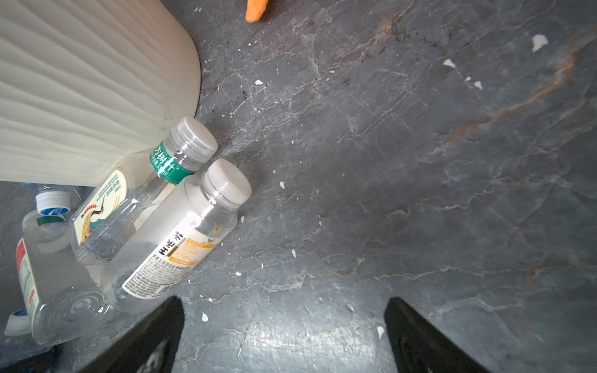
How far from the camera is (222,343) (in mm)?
193

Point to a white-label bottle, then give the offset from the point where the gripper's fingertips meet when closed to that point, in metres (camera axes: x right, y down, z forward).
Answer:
[171, 246], offset (-0.086, -0.007, 0.067)

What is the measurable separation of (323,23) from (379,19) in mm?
50

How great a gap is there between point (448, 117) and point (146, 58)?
24.8 cm

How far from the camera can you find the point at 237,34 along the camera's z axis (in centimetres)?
23.7

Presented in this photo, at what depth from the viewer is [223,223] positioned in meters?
0.17

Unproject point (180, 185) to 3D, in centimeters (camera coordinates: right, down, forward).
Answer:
(-8.3, -0.1, 16.6)

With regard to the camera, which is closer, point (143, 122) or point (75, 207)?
point (143, 122)

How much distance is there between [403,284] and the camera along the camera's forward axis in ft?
0.48

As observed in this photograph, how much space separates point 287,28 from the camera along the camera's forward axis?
0.696 feet

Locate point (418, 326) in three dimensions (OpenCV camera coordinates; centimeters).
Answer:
(4.7, 4.6, 7.4)

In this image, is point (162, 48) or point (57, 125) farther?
point (162, 48)

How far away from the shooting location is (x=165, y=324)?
7.3 centimetres

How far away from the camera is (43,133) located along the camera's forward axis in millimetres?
150

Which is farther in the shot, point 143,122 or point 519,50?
point 143,122

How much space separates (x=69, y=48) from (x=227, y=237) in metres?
0.17

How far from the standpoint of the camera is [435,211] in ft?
0.47

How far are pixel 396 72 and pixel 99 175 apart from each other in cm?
28.4

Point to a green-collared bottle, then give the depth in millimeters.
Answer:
(129, 199), 182 millimeters
